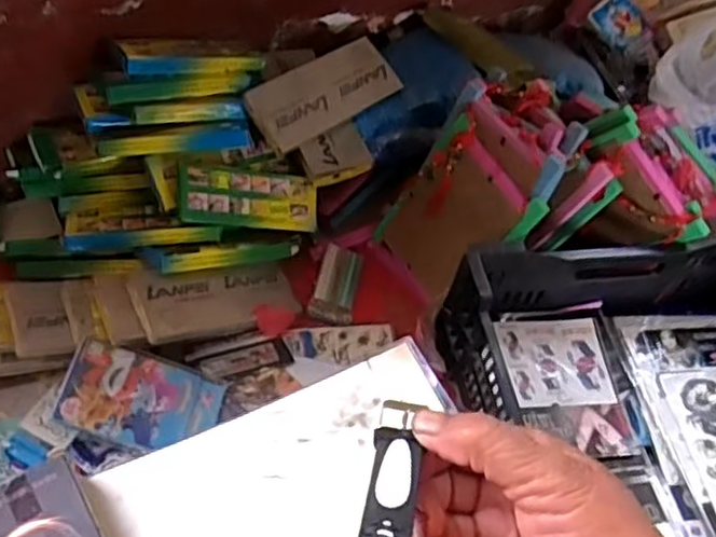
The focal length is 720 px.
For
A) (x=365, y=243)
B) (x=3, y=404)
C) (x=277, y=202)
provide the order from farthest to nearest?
(x=365, y=243) > (x=277, y=202) > (x=3, y=404)

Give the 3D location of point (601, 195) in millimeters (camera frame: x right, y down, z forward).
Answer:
(284, -85, 863)

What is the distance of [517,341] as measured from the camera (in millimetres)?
873

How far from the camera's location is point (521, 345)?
87.2cm

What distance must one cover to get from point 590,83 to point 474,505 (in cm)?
87.6

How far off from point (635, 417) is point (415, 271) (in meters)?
0.31

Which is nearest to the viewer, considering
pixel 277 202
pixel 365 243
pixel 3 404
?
pixel 3 404

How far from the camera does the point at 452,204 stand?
0.89m

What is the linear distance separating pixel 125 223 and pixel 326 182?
10.03 inches

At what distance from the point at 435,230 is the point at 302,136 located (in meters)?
0.20

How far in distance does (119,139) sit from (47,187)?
13.2cm

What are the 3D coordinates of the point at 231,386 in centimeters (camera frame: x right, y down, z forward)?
(-14.8, 13.8, 83.4)

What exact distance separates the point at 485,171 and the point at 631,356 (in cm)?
28.8

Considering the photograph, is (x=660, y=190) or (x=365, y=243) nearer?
(x=660, y=190)

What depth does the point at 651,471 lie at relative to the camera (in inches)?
31.79

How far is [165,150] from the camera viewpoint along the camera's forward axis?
84.8cm

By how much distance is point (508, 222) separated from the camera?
836mm

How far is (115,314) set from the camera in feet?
2.60

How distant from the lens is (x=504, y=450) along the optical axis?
10.42 inches

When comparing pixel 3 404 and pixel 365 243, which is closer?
pixel 3 404

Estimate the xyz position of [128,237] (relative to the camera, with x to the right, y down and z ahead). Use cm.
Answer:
(-27.5, -3.7, 84.9)

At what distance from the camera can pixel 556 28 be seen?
49.82 inches
